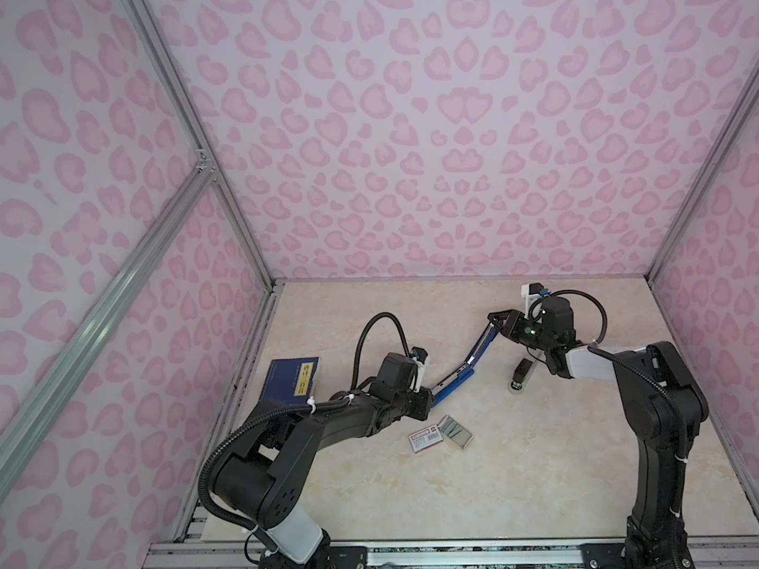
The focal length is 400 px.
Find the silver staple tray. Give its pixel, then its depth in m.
(448, 425), 0.927 m
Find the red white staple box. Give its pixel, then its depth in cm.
(421, 440), 89.9 cm
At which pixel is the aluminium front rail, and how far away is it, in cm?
(758, 565), 76.3 cm
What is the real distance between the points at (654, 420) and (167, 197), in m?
0.978
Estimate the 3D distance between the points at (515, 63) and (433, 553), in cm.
99.2
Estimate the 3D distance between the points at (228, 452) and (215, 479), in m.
0.032
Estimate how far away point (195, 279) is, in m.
0.925
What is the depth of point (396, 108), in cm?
89.1
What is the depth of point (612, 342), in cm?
108.7
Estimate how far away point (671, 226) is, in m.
1.127
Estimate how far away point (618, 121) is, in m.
0.917
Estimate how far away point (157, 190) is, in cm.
79.8
